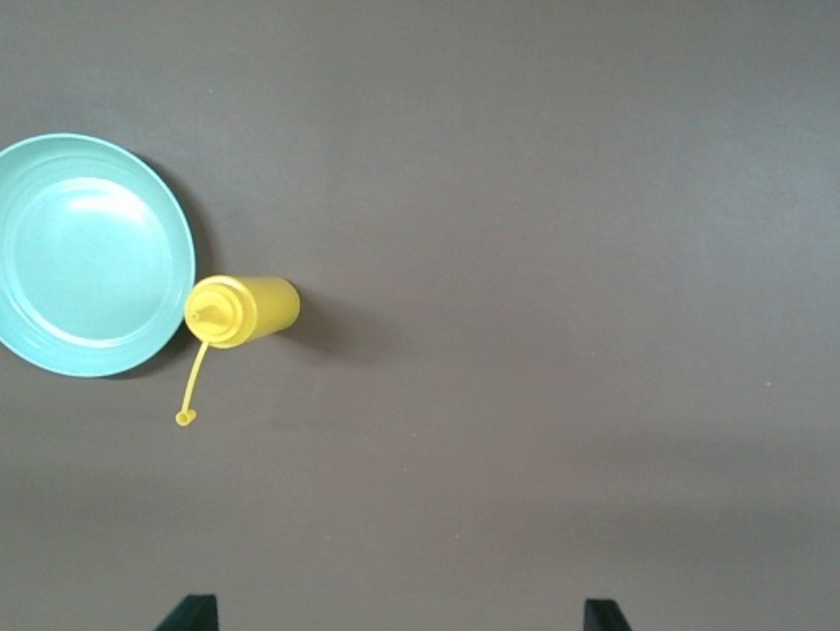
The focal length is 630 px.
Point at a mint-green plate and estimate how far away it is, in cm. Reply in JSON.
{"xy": [76, 257], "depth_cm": 53.3}
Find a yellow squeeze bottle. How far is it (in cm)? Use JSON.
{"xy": [229, 310], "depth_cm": 40.4}
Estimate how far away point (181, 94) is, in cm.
51.6
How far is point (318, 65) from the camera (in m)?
0.512
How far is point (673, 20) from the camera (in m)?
0.505
